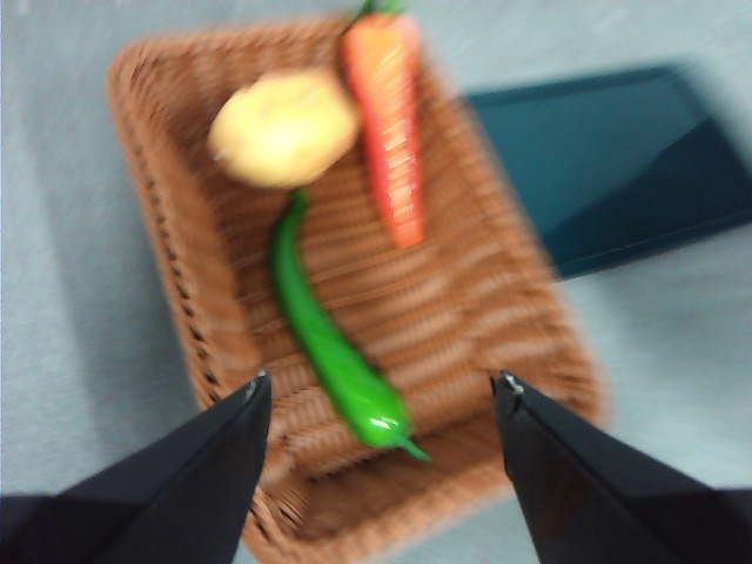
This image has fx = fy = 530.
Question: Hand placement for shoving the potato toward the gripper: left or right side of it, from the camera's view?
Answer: left

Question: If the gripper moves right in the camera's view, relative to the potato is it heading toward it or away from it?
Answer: away from it

